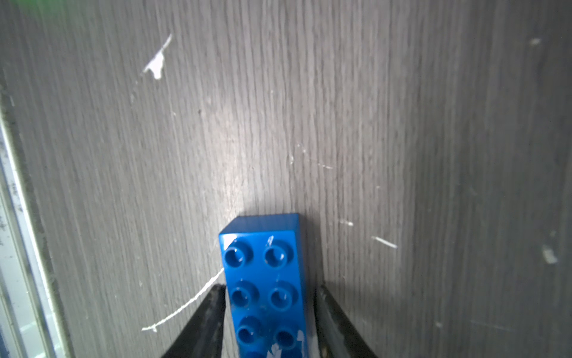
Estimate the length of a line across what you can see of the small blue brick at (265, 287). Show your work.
True size: about 3.0 cm
Opposite edges: (228, 291), (305, 283)
Size in the image = sqrt((305 - 228)^2 + (291 - 283)^2) = 77 px
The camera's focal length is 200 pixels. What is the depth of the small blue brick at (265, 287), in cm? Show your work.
Depth = focal length * true size / size in the image = 200 * 3.0 / 77 = 7.8 cm
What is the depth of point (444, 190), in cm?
7.5
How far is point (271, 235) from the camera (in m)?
0.07
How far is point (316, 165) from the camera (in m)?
0.08
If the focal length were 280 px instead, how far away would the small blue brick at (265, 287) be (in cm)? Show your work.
Depth = focal length * true size / size in the image = 280 * 3.0 / 77 = 10.9 cm
